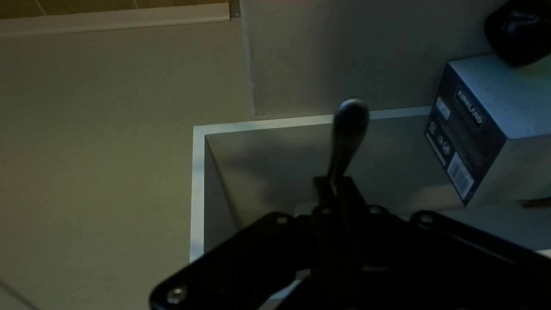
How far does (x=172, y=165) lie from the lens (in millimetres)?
762

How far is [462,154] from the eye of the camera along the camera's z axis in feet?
1.062

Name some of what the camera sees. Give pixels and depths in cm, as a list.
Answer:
- bottom shelf [267,125]: 37.7 cm
- utensil [351,118]: 12.2 cm

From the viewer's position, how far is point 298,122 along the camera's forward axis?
379 mm

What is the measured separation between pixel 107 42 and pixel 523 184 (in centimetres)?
113.1

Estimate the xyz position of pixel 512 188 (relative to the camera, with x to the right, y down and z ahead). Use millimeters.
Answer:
(239, 32, 321)

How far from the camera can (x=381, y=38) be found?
300mm

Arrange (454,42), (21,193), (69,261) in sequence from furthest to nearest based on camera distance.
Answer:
1. (21,193)
2. (69,261)
3. (454,42)

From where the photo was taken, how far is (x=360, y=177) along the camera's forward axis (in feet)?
1.717

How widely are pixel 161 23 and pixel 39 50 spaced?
1.256 ft

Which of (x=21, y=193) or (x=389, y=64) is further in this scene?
(x=21, y=193)

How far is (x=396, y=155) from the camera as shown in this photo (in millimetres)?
469

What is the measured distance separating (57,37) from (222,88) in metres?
0.601

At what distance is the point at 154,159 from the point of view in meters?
0.770

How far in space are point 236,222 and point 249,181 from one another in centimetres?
18.1

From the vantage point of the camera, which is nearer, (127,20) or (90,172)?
(90,172)

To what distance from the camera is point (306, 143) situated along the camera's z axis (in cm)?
41.1

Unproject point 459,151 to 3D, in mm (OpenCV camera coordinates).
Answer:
(189, -6, 328)
